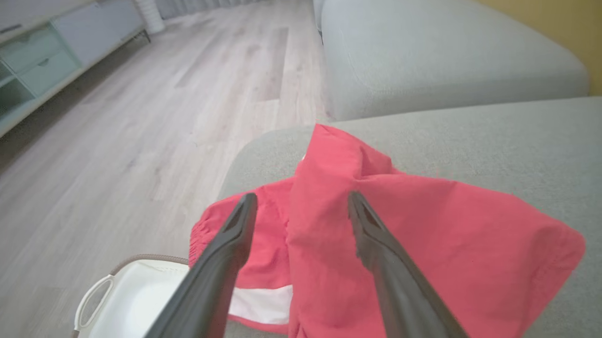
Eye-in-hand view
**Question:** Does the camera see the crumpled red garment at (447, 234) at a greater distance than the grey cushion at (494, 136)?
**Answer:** no

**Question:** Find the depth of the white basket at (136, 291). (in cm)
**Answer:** ~52.5 cm

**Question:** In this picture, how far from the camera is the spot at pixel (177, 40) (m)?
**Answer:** ~2.260 m

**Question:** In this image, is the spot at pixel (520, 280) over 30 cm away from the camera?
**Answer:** no

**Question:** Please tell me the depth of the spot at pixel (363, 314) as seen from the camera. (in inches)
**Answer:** ~5.9 in

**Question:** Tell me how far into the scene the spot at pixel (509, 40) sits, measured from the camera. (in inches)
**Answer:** ~21.2 in

